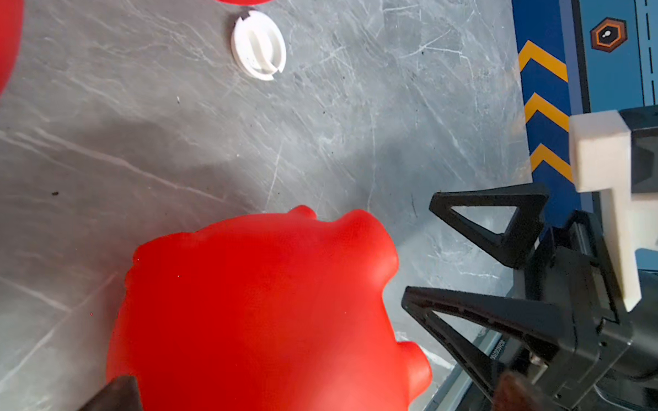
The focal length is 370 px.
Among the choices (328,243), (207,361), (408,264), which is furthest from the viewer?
(408,264)

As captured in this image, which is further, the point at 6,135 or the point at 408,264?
the point at 408,264

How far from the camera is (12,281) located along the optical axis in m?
0.132

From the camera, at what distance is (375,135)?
295mm

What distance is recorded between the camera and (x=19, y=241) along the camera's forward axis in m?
0.134

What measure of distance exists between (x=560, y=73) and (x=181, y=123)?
2.122ft

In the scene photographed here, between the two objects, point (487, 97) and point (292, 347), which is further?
point (487, 97)

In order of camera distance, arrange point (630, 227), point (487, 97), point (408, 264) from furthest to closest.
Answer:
point (487, 97), point (408, 264), point (630, 227)

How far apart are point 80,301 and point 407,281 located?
24.5 cm

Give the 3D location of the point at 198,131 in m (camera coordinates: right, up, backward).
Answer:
(-0.066, 0.035, -0.185)

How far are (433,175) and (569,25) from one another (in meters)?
0.428

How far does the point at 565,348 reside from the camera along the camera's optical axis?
17.2 centimetres

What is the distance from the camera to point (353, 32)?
0.908 ft

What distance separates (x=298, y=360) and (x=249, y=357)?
1.3 centimetres

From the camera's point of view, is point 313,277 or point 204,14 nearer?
point 313,277

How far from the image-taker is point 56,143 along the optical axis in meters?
0.141

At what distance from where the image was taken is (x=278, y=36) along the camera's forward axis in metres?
0.214

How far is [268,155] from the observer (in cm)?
21.7

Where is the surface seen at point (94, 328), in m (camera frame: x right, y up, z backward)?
(-0.096, -0.047, -0.152)

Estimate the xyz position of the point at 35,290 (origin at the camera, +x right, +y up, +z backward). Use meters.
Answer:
(-0.110, -0.029, -0.137)

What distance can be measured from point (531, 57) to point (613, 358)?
22.58 inches

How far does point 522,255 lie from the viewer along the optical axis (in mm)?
288

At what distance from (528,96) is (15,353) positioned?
0.726 m
